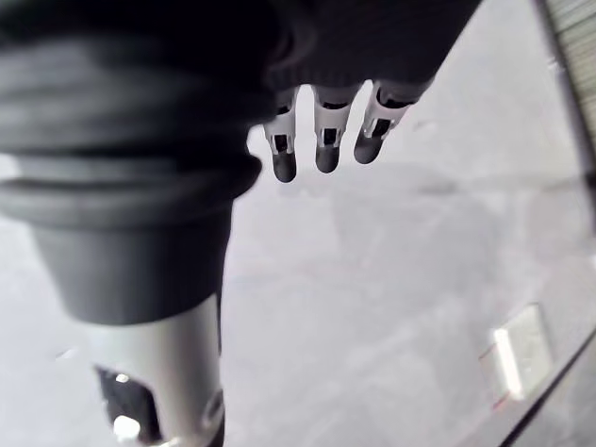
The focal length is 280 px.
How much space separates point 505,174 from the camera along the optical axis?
14.82 inches

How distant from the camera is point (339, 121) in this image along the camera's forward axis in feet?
0.408

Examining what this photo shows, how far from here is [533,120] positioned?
43.9 cm

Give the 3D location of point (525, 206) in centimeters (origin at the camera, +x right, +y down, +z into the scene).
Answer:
(30.3, -2.3, 38.9)

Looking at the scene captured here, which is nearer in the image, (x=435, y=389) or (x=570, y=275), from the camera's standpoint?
(x=435, y=389)

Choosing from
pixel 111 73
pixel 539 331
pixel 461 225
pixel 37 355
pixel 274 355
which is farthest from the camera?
pixel 539 331

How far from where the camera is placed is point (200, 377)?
6.4cm

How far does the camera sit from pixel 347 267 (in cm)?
23.3

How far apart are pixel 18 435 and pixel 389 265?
0.859ft

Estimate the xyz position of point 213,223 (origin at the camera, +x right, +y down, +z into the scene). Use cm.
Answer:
(-1.7, 0.0, 5.8)

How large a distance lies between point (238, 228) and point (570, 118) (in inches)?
24.79

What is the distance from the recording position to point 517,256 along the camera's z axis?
14.24 inches

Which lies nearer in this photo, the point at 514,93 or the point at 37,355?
the point at 37,355

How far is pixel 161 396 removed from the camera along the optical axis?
58 millimetres

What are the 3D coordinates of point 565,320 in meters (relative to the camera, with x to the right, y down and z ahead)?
(0.377, 0.137, 0.404)

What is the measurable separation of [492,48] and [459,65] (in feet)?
0.334

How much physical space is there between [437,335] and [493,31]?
0.432 meters

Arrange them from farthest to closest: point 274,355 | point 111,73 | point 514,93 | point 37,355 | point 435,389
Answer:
point 514,93
point 435,389
point 274,355
point 37,355
point 111,73

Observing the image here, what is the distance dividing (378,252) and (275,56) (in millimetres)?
220

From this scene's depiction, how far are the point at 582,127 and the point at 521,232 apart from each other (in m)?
0.307

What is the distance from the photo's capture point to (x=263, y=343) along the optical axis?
19.0cm

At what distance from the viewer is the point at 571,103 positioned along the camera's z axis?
0.510 meters

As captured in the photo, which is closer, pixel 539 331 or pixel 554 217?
pixel 539 331
